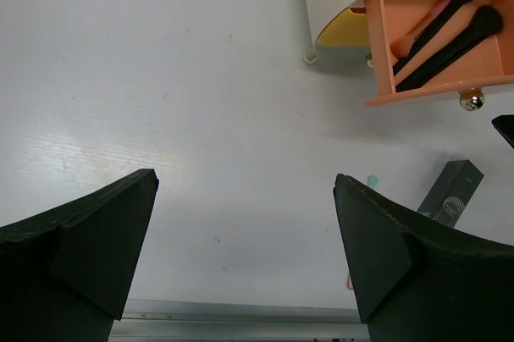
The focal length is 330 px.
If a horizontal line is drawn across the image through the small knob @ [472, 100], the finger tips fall below it.
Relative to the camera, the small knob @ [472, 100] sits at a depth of 33.9 cm.
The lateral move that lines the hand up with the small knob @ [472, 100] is 22.6 cm right.
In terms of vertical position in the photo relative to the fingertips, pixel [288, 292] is further down.
